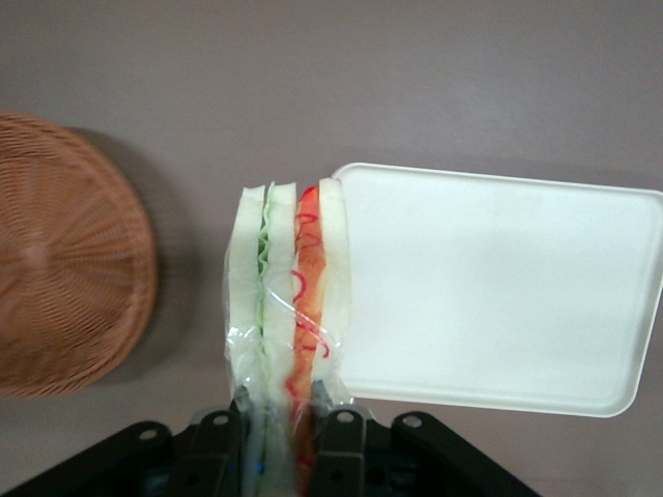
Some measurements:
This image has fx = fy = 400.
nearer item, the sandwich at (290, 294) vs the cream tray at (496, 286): the sandwich
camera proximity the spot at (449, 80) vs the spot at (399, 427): the spot at (399, 427)
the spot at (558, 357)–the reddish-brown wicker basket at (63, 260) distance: 0.574 m
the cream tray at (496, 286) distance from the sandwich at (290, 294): 0.381 m
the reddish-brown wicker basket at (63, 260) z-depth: 0.441 m
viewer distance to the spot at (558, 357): 0.466 m
